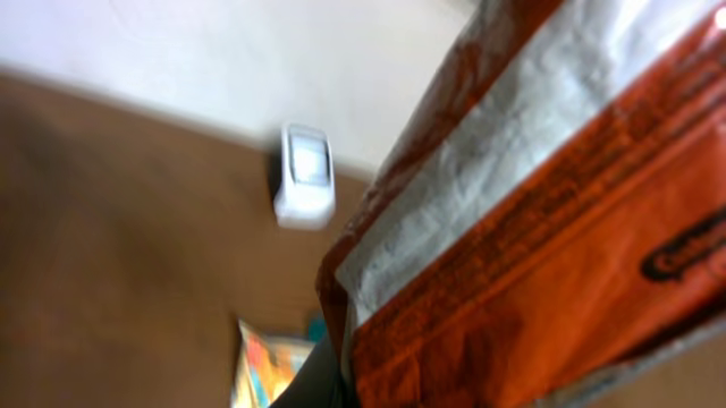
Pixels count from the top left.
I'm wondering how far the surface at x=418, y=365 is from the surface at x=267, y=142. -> 63.8 cm
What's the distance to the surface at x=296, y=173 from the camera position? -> 55.8 cm
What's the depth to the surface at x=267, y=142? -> 65.7 cm
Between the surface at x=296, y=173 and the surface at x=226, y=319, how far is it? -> 22.6 cm
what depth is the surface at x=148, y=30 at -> 47.6 cm
